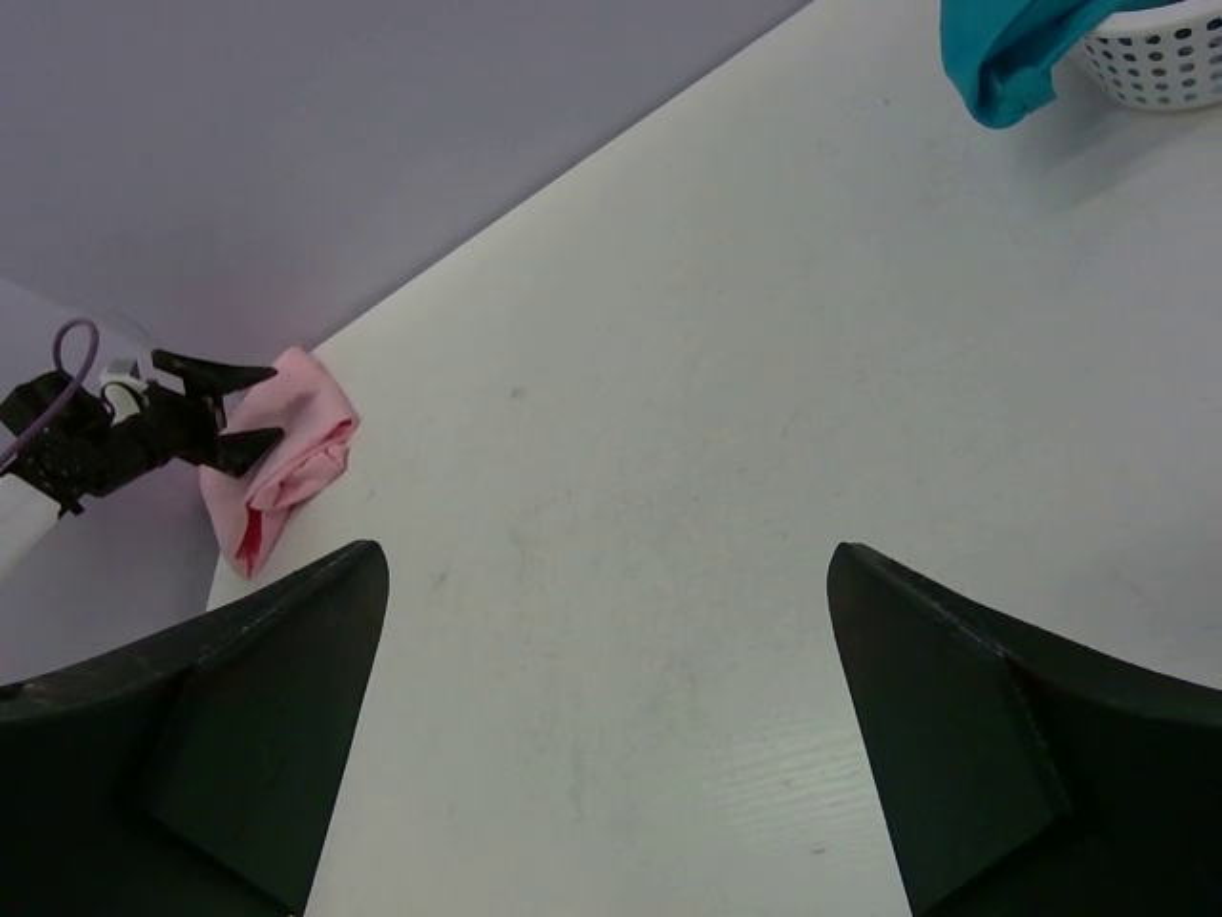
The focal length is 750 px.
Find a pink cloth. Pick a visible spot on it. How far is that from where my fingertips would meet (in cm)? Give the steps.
Where the fingertips would meet: at (592, 550), depth ≈ 14.9 cm
Pink cloth: at (302, 402), depth ≈ 88.4 cm
Forward = object depth - fingertip depth = 88.4 - 14.9 = 73.5 cm
Right of the fingertips ≈ -35.6 cm
Down from the fingertips ≈ -8.2 cm
Distance = sqrt(forward^2 + right^2 + down^2) = sqrt(73.5^2 + (-35.6)^2 + (-8.2)^2) = 82.1 cm
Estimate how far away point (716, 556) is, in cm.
46.0
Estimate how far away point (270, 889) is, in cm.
10.1
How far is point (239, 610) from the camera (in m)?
0.10
